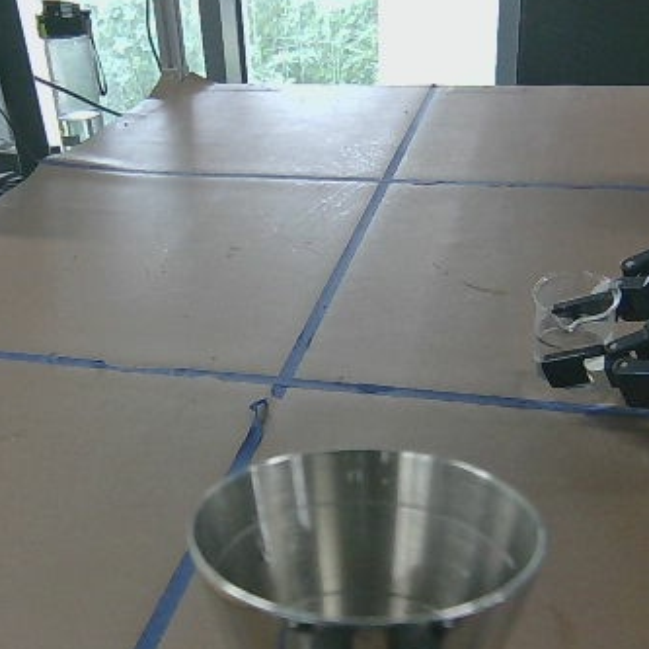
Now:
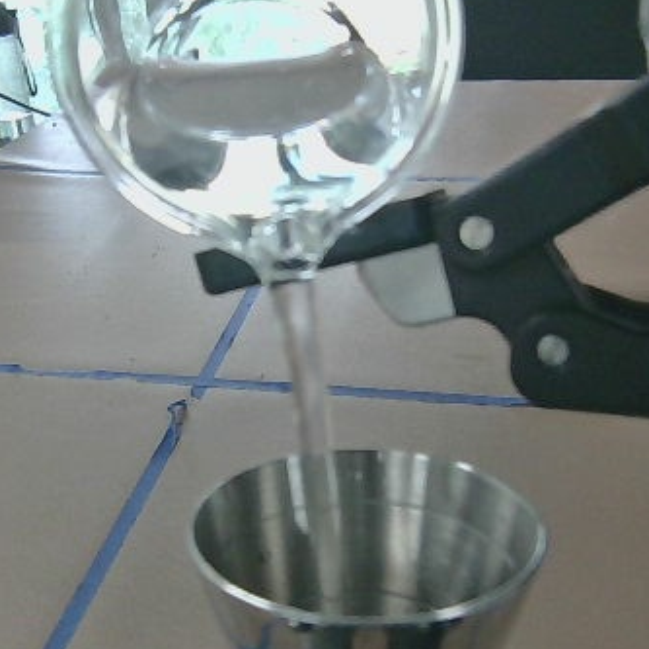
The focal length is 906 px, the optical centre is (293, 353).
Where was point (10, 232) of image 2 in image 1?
[88, 230]
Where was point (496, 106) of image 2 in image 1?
[565, 110]
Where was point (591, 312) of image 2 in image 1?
moved
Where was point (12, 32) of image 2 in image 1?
[85, 32]
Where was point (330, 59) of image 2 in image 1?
moved
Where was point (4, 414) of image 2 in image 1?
[91, 408]
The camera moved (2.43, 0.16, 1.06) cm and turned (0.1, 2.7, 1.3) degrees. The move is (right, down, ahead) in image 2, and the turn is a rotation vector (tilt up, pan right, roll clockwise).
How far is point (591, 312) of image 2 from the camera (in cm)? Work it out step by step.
Same point in image 1: it moved, so can't triangulate
Depth by eye ≈ 16.4 cm
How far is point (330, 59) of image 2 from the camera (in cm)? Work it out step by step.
Same point in image 1: it moved, so can't triangulate
Depth by eye ≈ 15.8 cm
